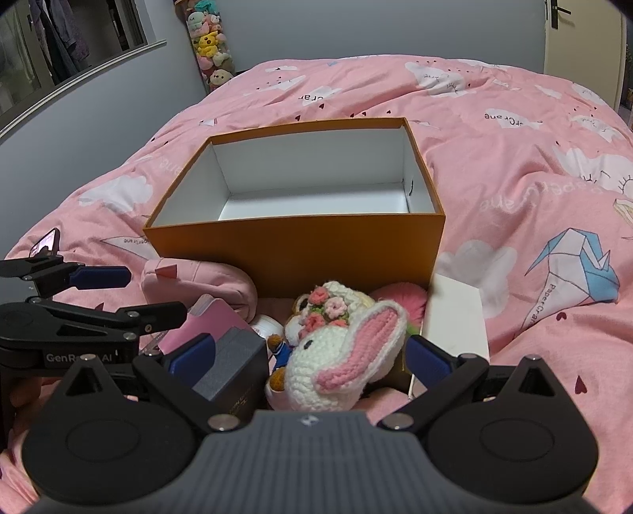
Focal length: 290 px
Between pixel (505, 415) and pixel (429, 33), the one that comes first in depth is pixel (505, 415).
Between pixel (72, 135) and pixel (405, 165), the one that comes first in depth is pixel (405, 165).
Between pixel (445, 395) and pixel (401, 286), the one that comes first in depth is pixel (445, 395).
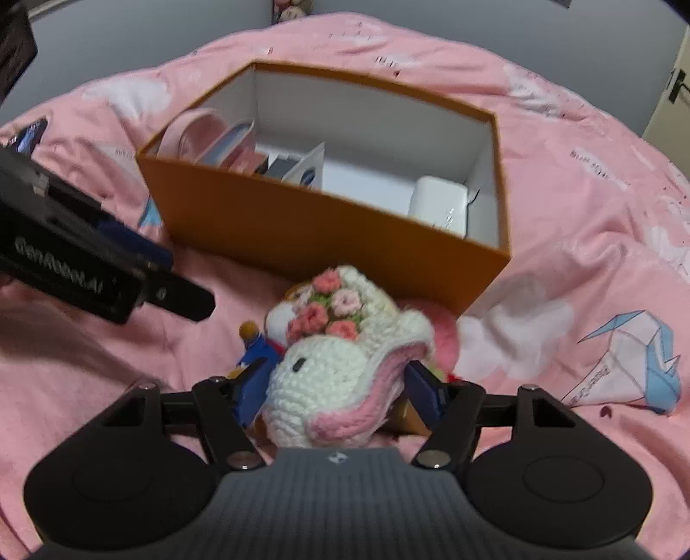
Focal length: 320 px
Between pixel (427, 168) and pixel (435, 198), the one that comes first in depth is pixel (435, 198).
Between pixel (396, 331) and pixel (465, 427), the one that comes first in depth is pixel (465, 427).
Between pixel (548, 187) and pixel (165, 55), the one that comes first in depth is pixel (548, 187).
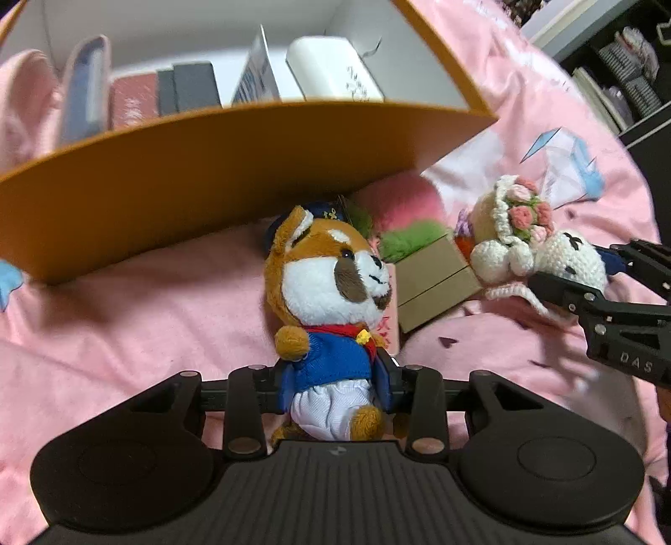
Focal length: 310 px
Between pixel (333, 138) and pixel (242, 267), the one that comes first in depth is pixel (333, 138).
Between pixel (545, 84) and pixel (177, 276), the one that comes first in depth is pixel (177, 276).
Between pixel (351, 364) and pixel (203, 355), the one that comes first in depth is pixel (351, 364).
